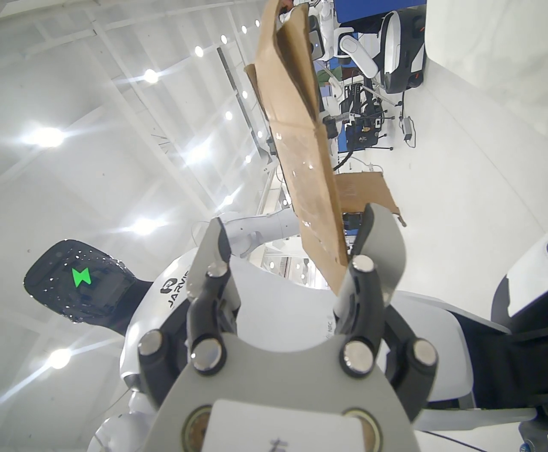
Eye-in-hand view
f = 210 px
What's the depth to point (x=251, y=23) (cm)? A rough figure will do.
607 cm.
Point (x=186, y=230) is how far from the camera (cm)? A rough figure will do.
471 cm.
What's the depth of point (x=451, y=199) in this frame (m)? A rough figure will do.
1.59 m.
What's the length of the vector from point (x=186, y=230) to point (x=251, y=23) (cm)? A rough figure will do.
655 cm.
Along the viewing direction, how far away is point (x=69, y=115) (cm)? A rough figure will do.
282 cm.
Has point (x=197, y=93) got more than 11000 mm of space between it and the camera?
No.
